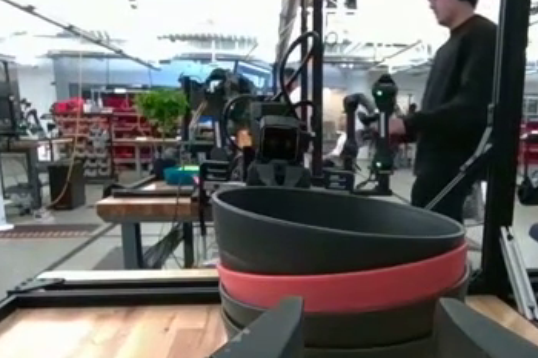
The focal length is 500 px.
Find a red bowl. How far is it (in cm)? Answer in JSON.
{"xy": [351, 292], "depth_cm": 23.1}
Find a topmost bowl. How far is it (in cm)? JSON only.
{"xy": [292, 231], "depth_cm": 23.2}
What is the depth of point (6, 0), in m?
5.164
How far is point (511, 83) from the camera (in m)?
0.749
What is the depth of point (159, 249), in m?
2.189
